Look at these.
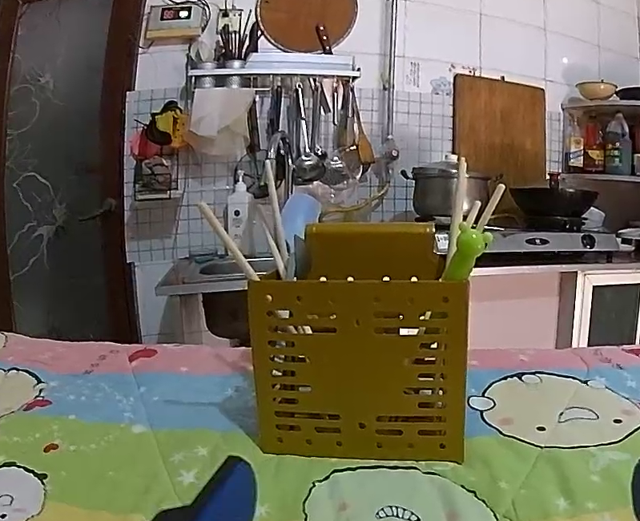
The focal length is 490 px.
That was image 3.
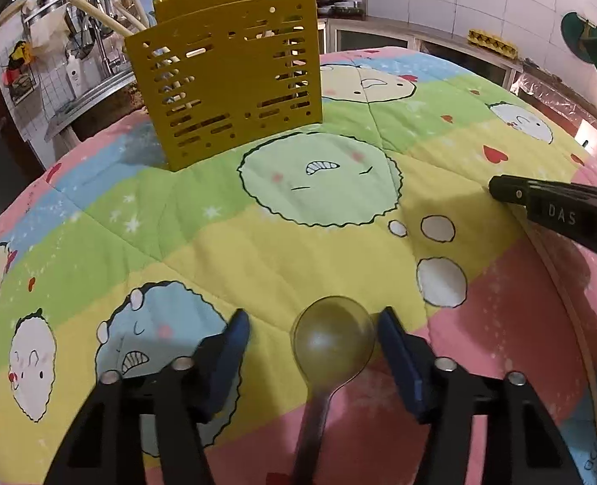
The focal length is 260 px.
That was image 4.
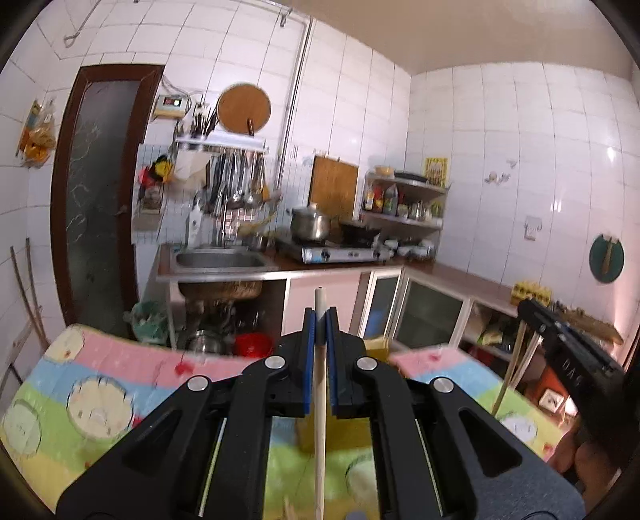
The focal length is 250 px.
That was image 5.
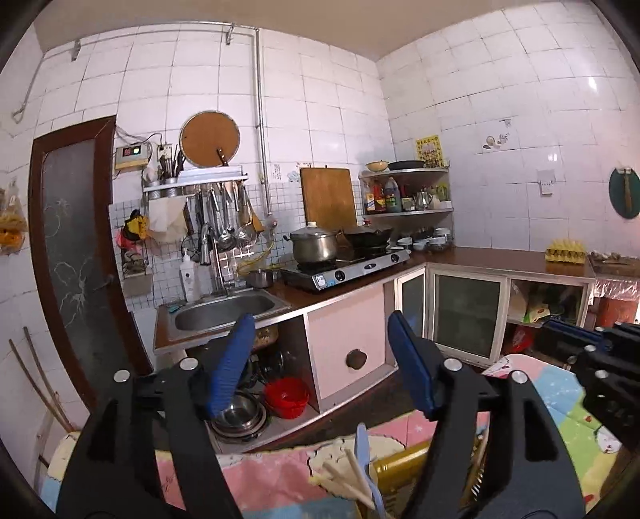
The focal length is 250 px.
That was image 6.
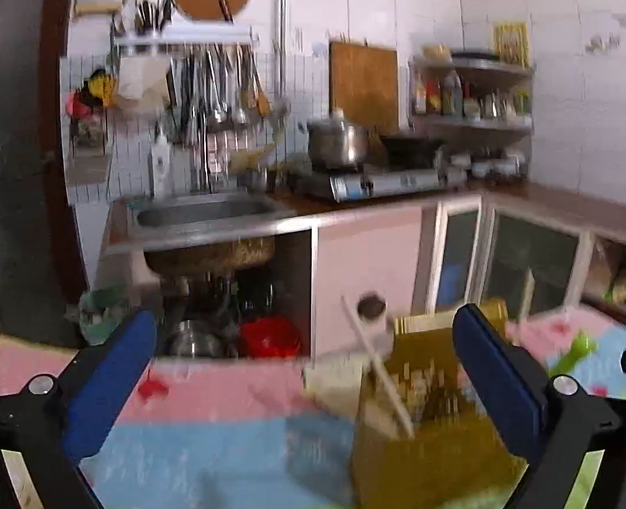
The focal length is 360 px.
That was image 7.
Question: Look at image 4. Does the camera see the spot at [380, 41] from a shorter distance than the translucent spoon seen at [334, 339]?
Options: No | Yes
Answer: No

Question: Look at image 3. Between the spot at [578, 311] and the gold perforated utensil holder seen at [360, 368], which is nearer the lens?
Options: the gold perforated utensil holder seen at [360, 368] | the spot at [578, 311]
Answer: the gold perforated utensil holder seen at [360, 368]

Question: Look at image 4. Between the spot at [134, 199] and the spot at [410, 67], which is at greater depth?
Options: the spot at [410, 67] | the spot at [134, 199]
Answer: the spot at [410, 67]

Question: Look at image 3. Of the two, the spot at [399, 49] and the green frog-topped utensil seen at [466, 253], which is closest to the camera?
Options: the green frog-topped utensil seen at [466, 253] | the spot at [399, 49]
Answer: the green frog-topped utensil seen at [466, 253]

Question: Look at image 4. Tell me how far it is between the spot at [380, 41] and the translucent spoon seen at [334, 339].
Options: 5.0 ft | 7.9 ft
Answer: 5.0 ft

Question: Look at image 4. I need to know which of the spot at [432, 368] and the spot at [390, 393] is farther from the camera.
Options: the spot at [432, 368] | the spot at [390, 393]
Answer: the spot at [390, 393]

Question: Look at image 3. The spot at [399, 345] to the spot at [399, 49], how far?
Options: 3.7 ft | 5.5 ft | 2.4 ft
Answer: 5.5 ft

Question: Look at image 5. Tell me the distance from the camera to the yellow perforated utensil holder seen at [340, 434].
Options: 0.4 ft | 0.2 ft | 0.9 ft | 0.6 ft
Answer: 0.9 ft

